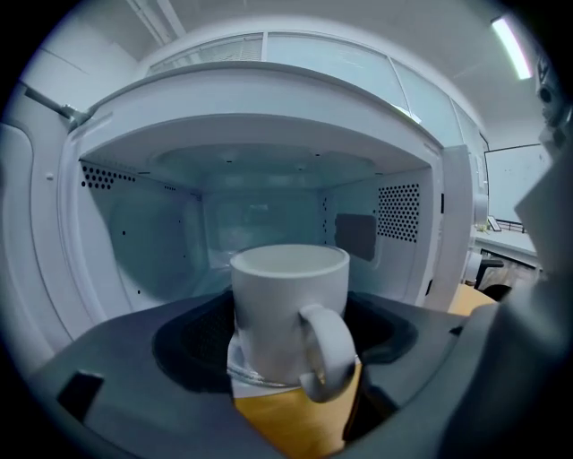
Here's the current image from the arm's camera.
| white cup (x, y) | (289, 304) |
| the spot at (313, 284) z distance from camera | 66 mm |
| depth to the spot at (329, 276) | 70 mm |
